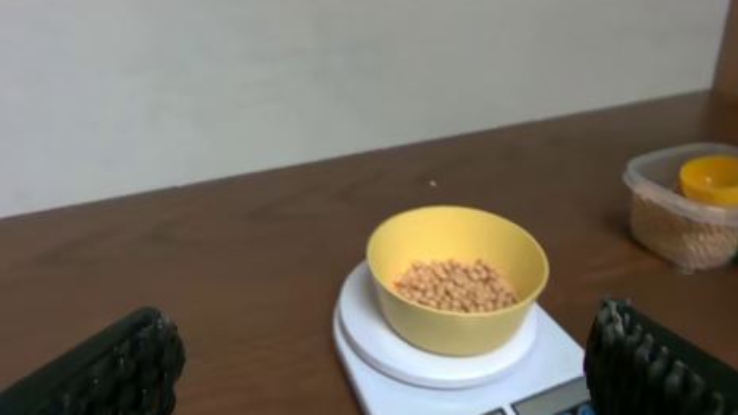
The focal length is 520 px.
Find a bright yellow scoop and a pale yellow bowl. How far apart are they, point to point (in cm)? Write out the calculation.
Bright yellow scoop: pixel (721, 177), depth ≈ 50.8 cm
Pale yellow bowl: pixel (440, 232), depth ≈ 39.9 cm
Offset across the image ≈ 29.2 cm
Depth offset = 50.8 - 39.9 = 10.9 cm
Straight-line distance = sqrt(offset across the image^2 + depth offset^2) = sqrt(29.2^2 + 10.9^2) = 31.2 cm
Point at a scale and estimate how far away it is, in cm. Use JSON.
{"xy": [500, 395], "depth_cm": 31.5}
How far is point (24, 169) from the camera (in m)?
0.53
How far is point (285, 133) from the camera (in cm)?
64.1
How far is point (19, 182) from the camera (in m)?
0.53
